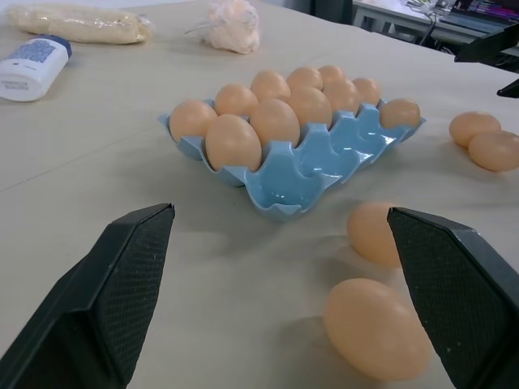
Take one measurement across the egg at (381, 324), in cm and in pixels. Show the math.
Physical size: about 3.9 cm
Edges: (354, 366), (401, 296)
Apparent size = sqrt((401 - 354)^2 + (366 - 296)^2) = 84 px
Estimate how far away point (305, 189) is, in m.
0.223
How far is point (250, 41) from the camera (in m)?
0.521
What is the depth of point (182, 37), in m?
0.549
